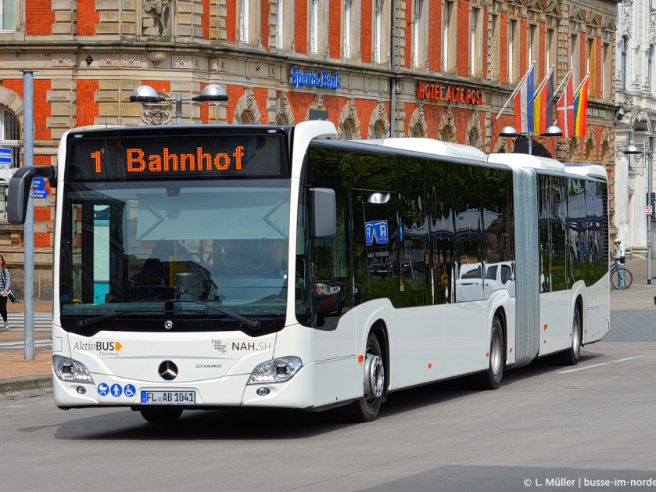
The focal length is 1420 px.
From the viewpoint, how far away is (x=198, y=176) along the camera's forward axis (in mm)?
12030

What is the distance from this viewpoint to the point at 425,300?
49.4 feet

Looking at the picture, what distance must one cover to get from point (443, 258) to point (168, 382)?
475 cm

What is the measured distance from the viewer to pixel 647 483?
30.9ft

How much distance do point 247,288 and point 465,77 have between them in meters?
42.0

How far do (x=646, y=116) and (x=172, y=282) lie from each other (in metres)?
63.6

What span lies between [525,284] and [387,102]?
28723mm

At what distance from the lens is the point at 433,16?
5051 centimetres

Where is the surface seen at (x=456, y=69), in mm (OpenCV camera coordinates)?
(4719, -6505, 52212)

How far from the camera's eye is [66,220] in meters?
12.3

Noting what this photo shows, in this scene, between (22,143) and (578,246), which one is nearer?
(578,246)

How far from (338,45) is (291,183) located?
3285 cm

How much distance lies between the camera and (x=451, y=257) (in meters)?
16.0

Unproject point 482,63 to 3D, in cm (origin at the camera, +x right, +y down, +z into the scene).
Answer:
(590, -698, 5439)

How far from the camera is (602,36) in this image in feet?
223

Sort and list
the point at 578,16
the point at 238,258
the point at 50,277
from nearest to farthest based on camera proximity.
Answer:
the point at 238,258, the point at 50,277, the point at 578,16

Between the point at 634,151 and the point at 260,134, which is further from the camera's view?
the point at 634,151

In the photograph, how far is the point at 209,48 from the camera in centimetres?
3705

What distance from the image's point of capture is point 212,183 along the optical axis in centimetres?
1199

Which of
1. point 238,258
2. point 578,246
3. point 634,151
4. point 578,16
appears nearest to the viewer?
point 238,258

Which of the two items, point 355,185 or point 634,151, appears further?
point 634,151

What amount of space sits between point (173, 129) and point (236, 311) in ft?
5.60

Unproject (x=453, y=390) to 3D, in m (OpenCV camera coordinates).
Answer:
(1.55, 1.78, 17.43)
